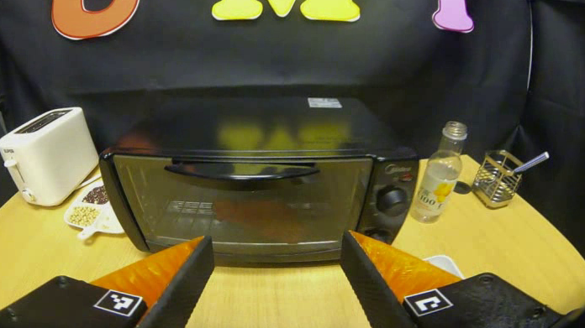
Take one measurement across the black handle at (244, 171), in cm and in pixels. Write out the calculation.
Real size: about 12.6 cm
Endpoints: (171, 171), (318, 171)
Apparent size = 318 - 171 = 147 px
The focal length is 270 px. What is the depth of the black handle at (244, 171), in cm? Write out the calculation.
Distance from the camera = focal length * real size / apparent size = 270 * 12.6 / 147 = 23.1 cm
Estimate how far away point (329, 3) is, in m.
0.544
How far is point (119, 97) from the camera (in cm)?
54.6
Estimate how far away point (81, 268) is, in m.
0.248
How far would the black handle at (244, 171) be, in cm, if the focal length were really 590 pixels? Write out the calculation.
Distance from the camera = focal length * real size / apparent size = 590 * 12.6 / 147 = 50.6 cm
